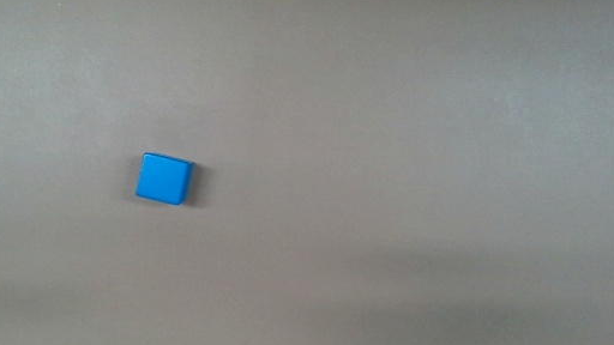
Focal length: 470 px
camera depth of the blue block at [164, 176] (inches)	20.0
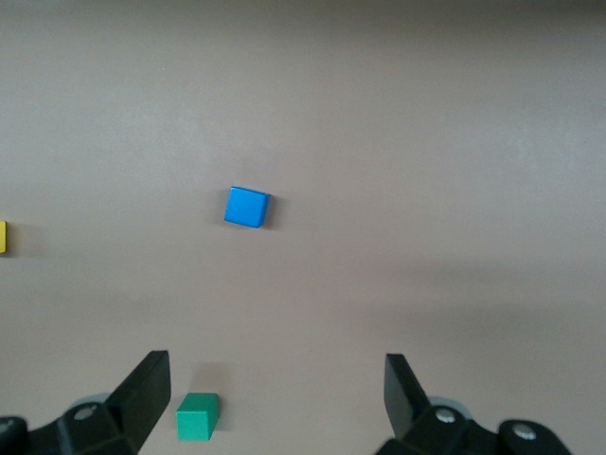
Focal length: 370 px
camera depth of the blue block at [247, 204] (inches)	20.0
